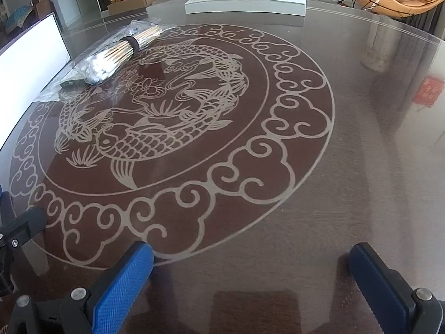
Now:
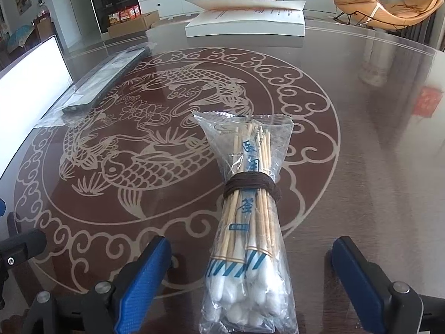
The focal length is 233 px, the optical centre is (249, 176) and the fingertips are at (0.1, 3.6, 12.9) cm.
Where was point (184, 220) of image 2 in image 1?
[174, 190]
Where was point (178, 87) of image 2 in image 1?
[174, 61]
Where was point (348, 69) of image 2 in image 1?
[350, 52]
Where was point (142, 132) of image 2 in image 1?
[137, 105]
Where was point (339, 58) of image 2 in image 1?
[340, 39]
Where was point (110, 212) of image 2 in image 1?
[102, 184]
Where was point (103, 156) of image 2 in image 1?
[97, 129]
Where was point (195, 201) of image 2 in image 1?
[186, 171]
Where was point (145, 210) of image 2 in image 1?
[137, 180]
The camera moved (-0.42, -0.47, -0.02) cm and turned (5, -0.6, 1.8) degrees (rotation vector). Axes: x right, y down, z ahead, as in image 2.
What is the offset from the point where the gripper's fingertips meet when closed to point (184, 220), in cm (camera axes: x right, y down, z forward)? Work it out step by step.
In image 1: (174, 190)
Lens distortion: small
Without the rotation = (174, 190) rotated by (-5, 0.6, -1.8) degrees = (177, 213)
Disparity in x = 177 - 184 = -7 px, too small to triangulate
Depth by eye ≈ 13.6 cm
Right of the camera ≈ -4.0 cm
Down from the camera ≈ 2.6 cm
From the fingertips = (right, down, depth) - fingertips = (-4.0, 2.6, 13.6) - (0.1, 3.6, 12.9) = (-4.1, -1.0, 0.7) cm
Would the fingertips close on that exact spot? maybe
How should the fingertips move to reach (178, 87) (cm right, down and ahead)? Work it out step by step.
In image 1: (174, 61)
Lens distortion: too large to triangulate
Depth by eye ≈ 23.4 cm
Right of the camera ≈ -7.8 cm
Down from the camera ≈ -9.8 cm
From the fingertips = (right, down, depth) - fingertips = (-7.8, -9.8, 23.4) - (0.1, 3.6, 12.9) = (-7.9, -13.4, 10.5) cm
Would the fingertips close on that exact spot? no
